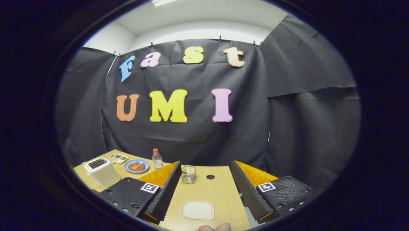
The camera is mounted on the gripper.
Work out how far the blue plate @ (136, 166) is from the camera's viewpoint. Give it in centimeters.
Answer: about 55.8 cm
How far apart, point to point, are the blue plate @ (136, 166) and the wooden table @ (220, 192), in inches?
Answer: about 25.2 in
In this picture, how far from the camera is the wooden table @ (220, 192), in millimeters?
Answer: about 404 mm
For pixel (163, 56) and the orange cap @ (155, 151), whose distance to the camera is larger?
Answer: pixel (163, 56)
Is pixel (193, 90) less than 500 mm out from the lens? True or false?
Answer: false
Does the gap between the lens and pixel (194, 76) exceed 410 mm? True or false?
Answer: true
